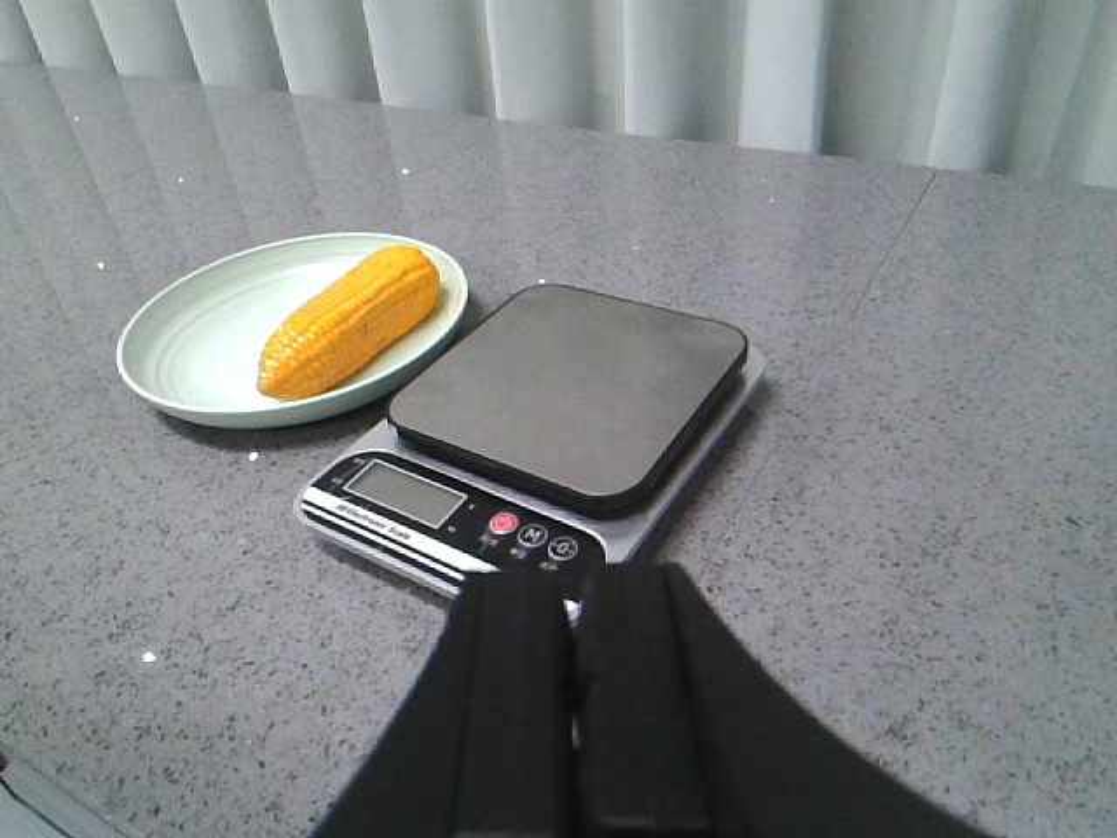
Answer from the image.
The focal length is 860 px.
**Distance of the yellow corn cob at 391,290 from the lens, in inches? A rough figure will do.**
The yellow corn cob at 391,290 sits about 19 in away.

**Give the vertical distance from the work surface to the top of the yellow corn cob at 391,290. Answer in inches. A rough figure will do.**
It reaches 2 in.

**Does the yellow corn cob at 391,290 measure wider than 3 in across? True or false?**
False.

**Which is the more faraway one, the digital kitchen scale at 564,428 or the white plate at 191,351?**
Looks like the white plate.

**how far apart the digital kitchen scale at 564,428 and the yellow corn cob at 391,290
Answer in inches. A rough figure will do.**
Somewhere around 7 in.

